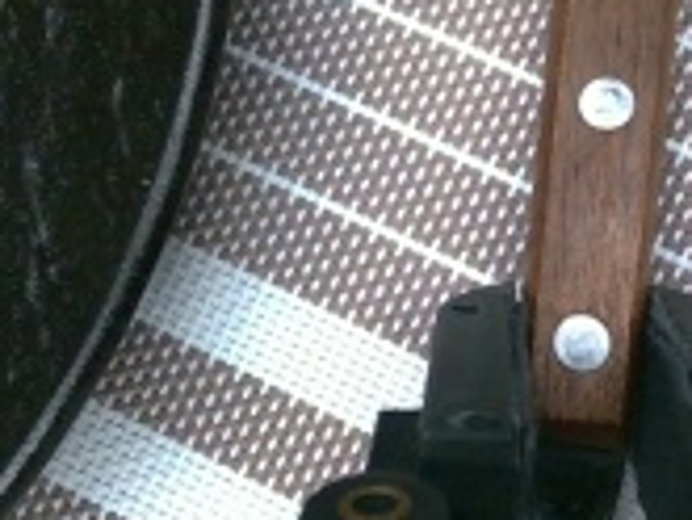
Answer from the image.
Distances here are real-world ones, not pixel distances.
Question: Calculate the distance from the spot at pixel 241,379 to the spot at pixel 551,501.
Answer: around 0.047 m

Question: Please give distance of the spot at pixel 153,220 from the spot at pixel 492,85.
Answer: around 0.047 m

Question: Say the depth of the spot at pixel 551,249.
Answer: around 0.088 m

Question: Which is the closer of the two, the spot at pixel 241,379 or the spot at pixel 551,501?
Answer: the spot at pixel 551,501

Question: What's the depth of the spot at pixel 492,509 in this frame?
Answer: around 0.070 m

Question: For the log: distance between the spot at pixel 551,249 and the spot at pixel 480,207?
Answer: around 0.030 m

